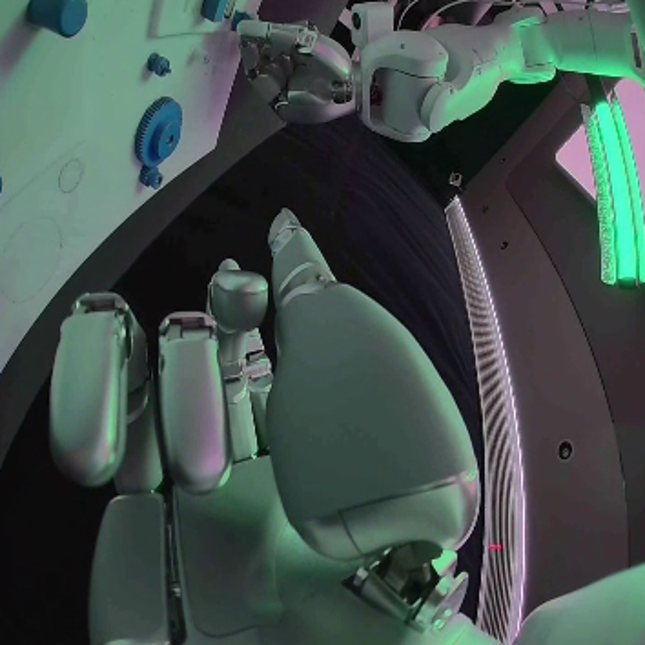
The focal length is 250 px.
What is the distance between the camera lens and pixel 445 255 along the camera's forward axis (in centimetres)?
205.0

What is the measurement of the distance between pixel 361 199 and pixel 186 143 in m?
1.280

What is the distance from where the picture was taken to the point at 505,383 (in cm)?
127.3

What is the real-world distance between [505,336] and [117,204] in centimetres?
191.5

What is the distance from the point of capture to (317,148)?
1.370 metres

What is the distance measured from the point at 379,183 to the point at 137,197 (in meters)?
1.847

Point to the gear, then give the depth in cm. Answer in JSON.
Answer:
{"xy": [157, 133], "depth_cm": 16.8}

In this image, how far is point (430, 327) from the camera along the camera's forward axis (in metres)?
1.263

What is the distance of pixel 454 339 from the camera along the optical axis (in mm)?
1409

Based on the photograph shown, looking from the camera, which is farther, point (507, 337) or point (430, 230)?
point (430, 230)

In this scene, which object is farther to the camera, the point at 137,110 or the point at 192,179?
the point at 192,179

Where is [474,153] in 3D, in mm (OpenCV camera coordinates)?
(1981, -1673, 2542)

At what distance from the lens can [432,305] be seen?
1.393 metres

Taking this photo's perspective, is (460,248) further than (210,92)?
Yes

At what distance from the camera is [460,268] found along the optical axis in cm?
217.3

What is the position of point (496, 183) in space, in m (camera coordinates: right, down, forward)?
(1.990, -1.214, 2.236)

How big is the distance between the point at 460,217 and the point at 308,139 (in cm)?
209.3

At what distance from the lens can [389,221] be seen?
151.0 centimetres
